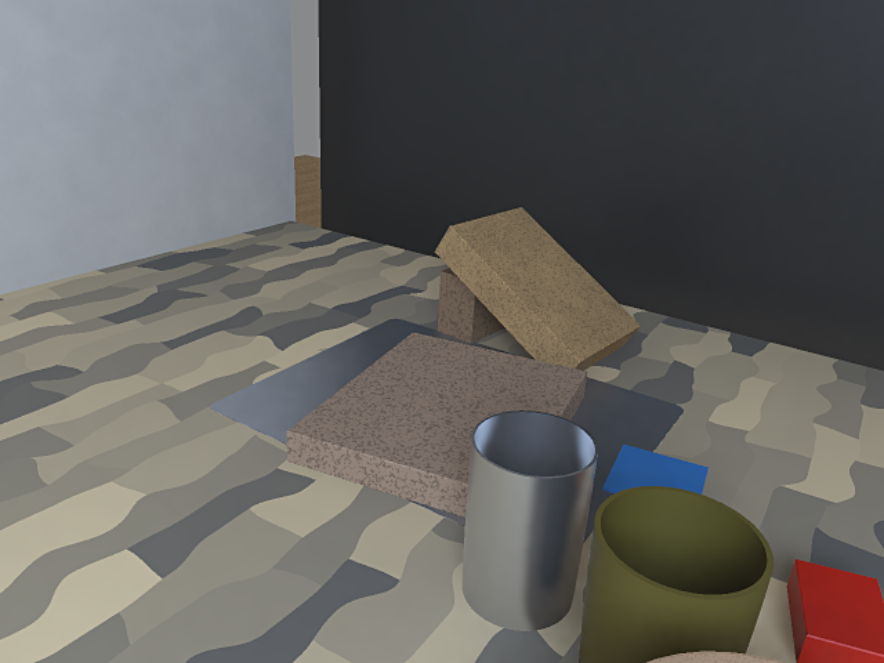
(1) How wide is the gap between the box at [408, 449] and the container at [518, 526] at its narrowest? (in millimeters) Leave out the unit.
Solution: 20
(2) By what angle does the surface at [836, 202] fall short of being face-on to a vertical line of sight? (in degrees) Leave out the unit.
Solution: 90
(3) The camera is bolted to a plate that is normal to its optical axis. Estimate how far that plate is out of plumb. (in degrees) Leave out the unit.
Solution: 23
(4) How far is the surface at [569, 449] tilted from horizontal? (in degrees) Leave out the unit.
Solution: 90
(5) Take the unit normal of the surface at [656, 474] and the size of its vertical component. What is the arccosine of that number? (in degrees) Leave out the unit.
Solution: 0
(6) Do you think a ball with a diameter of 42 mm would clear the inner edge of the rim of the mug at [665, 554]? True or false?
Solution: true
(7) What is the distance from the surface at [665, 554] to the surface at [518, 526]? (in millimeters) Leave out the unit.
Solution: 83
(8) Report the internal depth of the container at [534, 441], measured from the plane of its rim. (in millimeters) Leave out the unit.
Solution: 104
